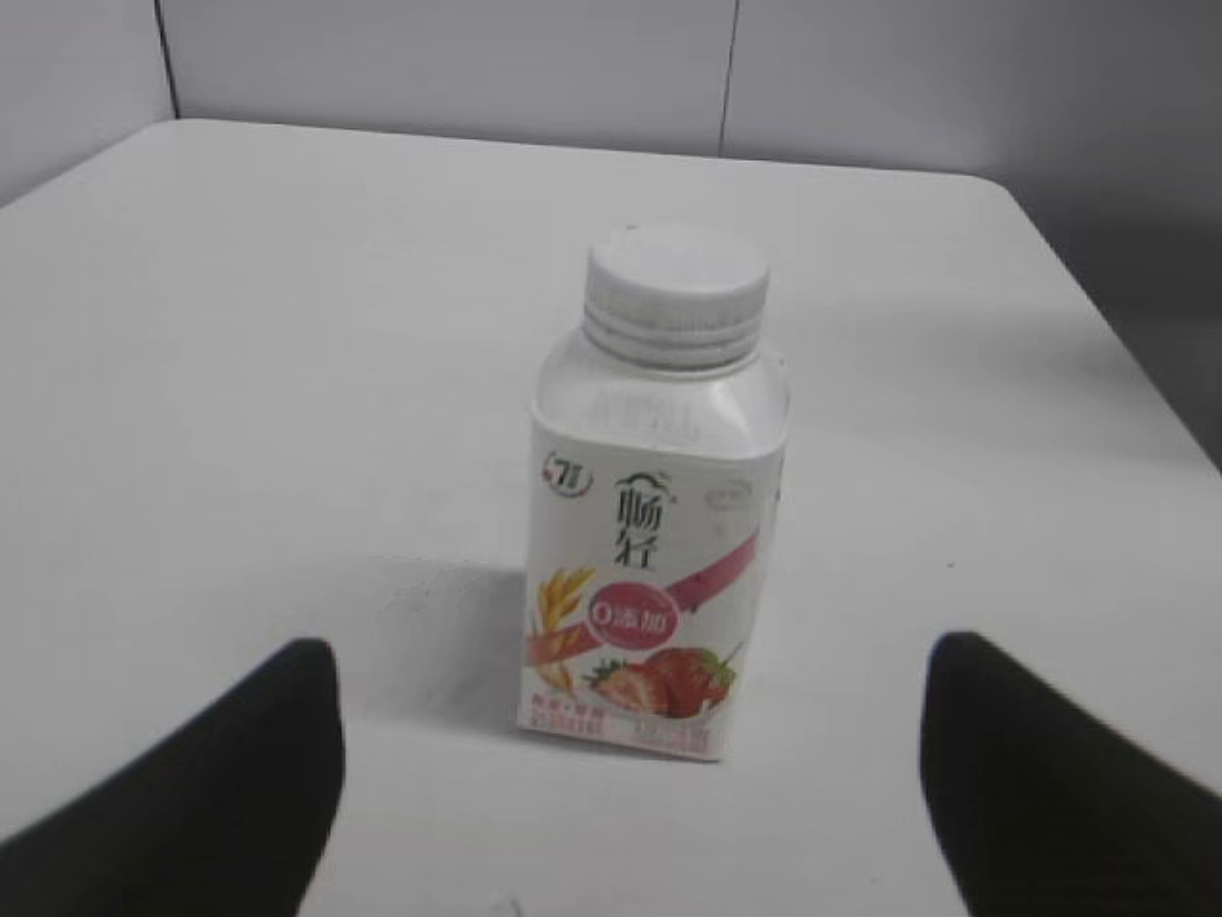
Q: How wide does the hand have to open to take the bottle seen at (650, 554)? Answer in a sentence.
A: Width-wise, the bottle seen at (650, 554) comes in at 5.6cm.
Q: From this vantage point, how far off is the bottle seen at (650, 554)? Answer in a sentence.
A: The distance from the camera to the bottle seen at (650, 554) is 20.7cm.
Q: I'd like the real length of the bottle seen at (650, 554), please. Answer in a sentence.
A: The object referred to as the bottle seen at (650, 554) is roughly 12.8cm long.
